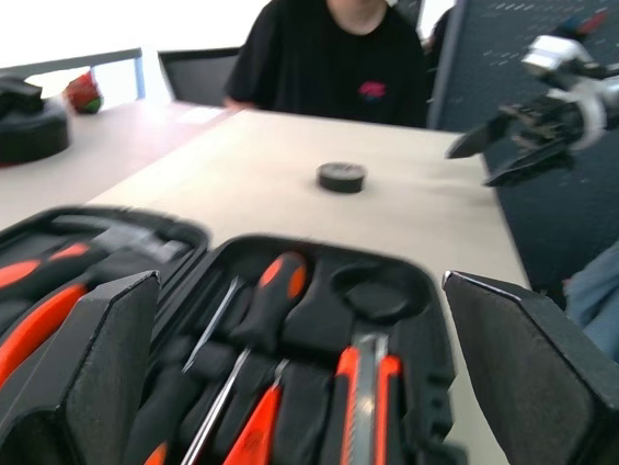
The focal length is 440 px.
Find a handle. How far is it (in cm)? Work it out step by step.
Pixel: (282, 284)
Edge pixels: (255, 291), (289, 309)
Span in the image = sqrt((289 - 255)**2 + (309 - 291)**2) = 38 px
Real span ~ 2.3 cm
Depth = focal length * real span / span in the image = 440 * 2.3 / 38 = 26.6 cm
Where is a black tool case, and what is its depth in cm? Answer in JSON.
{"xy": [69, 411], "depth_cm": 5.9}
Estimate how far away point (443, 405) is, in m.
0.187
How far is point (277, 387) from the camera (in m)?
0.200
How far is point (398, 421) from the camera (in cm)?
18.6
